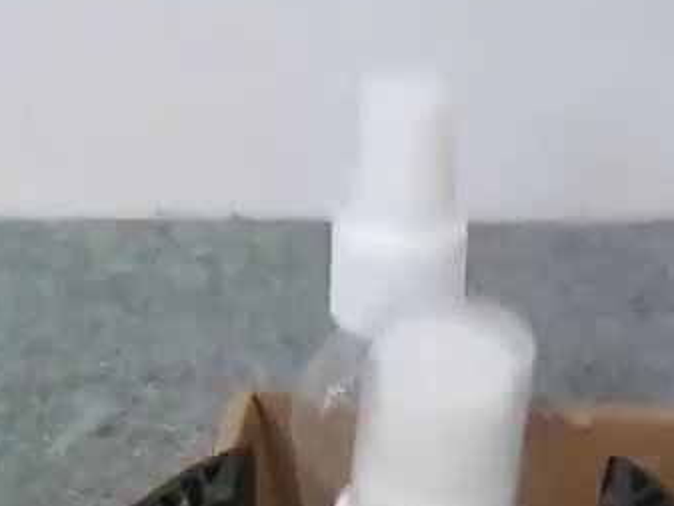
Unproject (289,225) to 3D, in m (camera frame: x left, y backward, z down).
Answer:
(0.019, -0.359, -0.011)

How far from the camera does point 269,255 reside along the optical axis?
35.1 centimetres

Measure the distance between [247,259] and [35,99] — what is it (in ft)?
0.318

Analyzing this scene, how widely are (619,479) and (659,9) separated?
0.750 ft

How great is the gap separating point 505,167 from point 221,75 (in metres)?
0.111

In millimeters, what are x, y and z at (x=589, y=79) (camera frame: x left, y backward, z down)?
(-88, -315, -60)

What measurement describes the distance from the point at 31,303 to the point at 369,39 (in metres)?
0.159

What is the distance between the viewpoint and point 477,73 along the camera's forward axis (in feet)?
1.038

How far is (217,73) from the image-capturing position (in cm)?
32.5

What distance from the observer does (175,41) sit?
0.317 meters

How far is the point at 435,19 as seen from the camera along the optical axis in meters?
0.304

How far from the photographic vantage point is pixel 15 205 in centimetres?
37.5

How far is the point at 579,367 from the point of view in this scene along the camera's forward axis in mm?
301

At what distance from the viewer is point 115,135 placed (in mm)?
349

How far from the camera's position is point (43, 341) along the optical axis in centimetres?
32.5

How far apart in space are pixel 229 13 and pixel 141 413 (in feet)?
0.447

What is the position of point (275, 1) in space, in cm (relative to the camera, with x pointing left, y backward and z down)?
(2.0, -30.3, -8.3)

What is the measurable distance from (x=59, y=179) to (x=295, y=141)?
98 mm
